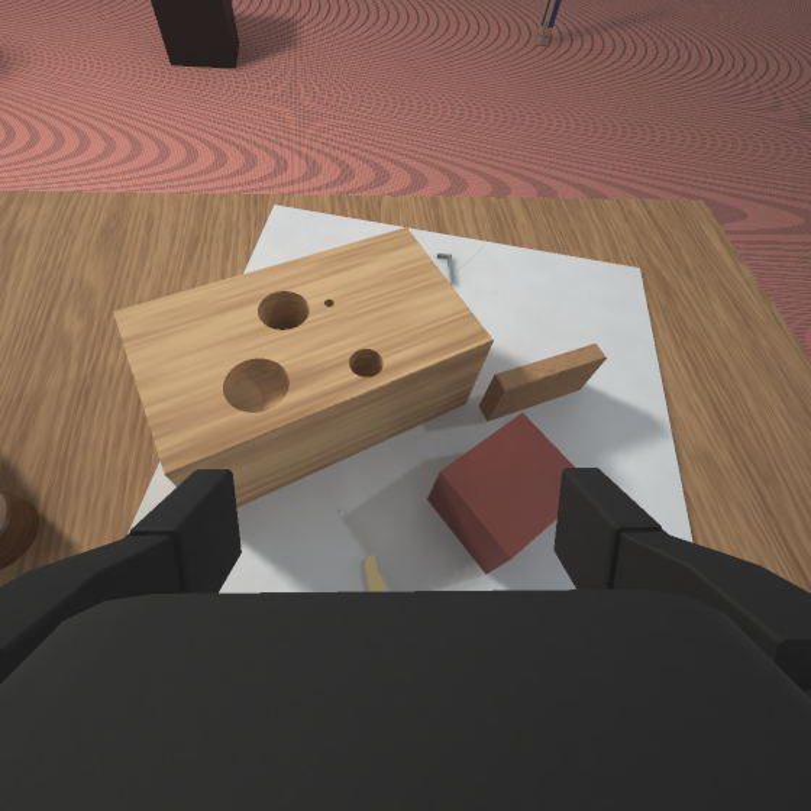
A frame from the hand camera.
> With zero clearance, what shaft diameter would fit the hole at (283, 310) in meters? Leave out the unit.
0.027
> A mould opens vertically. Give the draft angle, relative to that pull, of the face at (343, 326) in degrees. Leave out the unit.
90
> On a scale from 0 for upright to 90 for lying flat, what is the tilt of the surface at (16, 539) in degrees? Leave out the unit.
0
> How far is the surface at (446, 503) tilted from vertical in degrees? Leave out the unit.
0
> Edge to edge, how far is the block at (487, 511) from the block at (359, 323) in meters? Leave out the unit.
0.037
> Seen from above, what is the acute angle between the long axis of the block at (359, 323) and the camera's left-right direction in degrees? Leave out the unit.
29
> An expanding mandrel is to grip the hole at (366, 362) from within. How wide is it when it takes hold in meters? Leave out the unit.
0.018
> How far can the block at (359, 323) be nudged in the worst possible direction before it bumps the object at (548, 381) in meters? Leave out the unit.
0.009
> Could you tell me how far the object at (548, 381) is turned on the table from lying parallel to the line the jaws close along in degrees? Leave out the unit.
22
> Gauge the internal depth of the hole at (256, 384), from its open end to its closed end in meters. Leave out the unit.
0.013
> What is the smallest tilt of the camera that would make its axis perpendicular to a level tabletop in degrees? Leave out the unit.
30
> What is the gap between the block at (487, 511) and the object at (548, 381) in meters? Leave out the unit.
0.019
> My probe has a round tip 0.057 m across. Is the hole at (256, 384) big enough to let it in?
No
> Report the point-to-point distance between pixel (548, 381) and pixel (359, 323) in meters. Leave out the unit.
0.125
